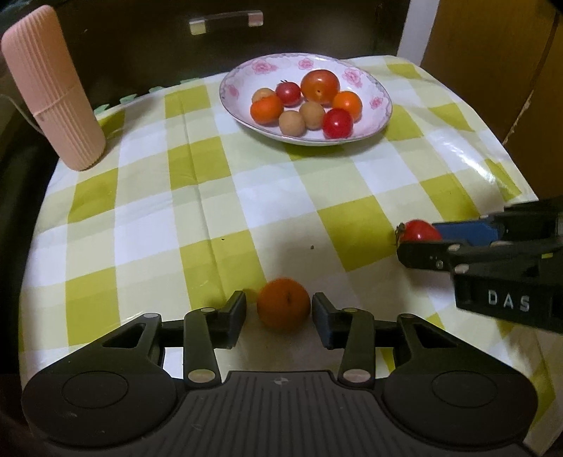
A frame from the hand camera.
Prompt: For my lab report, what is the width of the small orange fruit seen at [284, 302]?
(a) 2.1 centimeters
(b) 4.7 centimeters
(c) 3.1 centimeters
Response: c

Prompt: Depth to the small orange fruit seen at [284, 302], please.
(a) 8.2 centimeters
(b) 14.8 centimeters
Response: b

